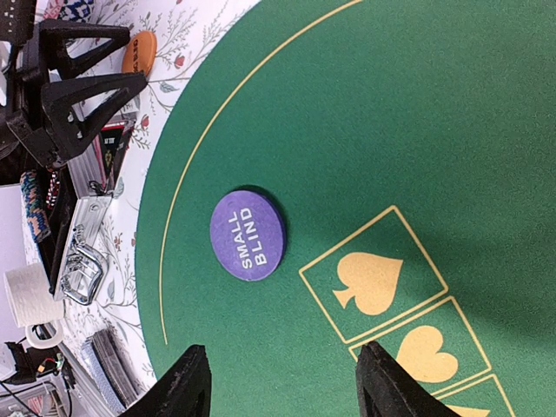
how far ahead of the gripper tips is the purple disc near (246, 223) along its axis
Tell me briefly.
Approx. 68 millimeters.

With respect to the gripper, is the purple disc near (246, 223) located on the left or on the right? Tell me briefly.
Hmm, left.

To reach the orange disc near (142, 48), how far do I go left or right, up or down, forward or back? Tell me briefly.
111 millimeters to the left, 118 millimeters up and 171 millimeters forward in the hand's frame.

Figure out if the end effector must move up or down in its own image frame to point at the purple disc near (246, 223). Tell me briefly.
Go up to aim at the purple disc near (246, 223).

